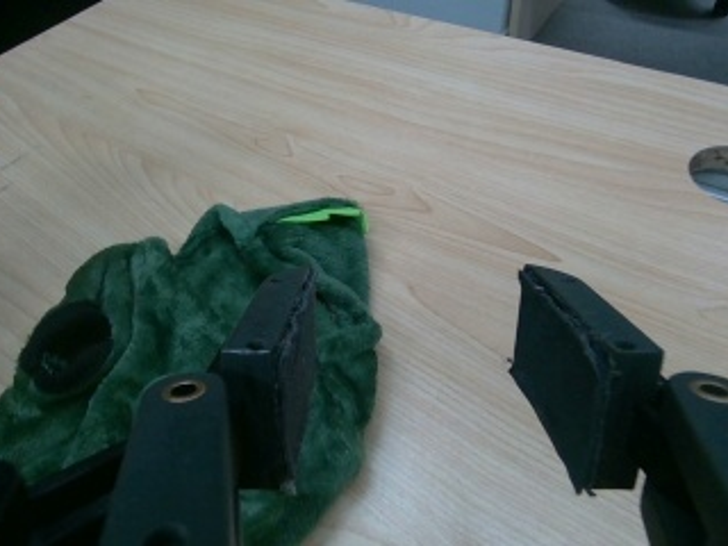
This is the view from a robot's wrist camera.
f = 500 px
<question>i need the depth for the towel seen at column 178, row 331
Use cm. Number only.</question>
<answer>21.8</answer>
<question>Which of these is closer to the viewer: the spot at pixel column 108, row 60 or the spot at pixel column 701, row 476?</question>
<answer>spot at pixel column 701, row 476</answer>
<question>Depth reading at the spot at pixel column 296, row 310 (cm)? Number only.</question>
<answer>8.6</answer>
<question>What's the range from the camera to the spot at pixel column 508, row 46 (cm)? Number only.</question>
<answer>36.1</answer>
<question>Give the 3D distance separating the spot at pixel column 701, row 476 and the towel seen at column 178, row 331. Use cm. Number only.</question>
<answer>20.3</answer>
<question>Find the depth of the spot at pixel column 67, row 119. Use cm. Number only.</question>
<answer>36.2</answer>
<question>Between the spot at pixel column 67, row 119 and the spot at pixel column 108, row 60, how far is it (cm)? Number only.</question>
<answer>7.9</answer>
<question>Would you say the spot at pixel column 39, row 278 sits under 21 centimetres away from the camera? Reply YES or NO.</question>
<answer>NO</answer>
